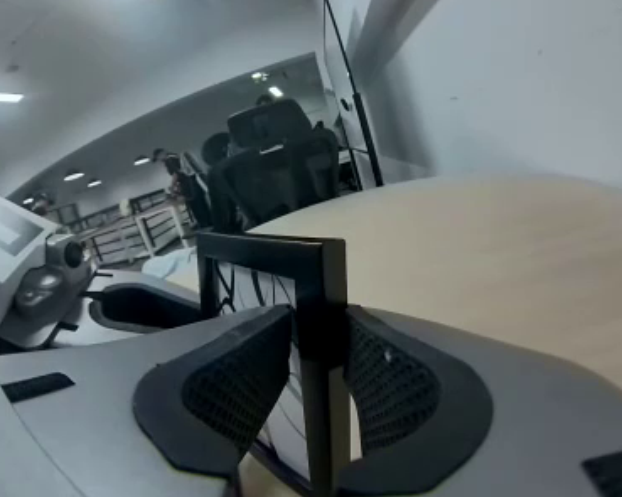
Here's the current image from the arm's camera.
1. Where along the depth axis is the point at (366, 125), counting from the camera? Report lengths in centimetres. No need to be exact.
114 cm
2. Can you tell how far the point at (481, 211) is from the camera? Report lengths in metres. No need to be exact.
0.45 m
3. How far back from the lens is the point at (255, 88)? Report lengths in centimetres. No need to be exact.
321 cm
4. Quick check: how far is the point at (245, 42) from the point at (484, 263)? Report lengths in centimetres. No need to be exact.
363 cm
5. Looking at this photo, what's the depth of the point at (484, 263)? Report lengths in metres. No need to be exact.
0.32 m
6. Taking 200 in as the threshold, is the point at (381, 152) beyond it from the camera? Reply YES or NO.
NO
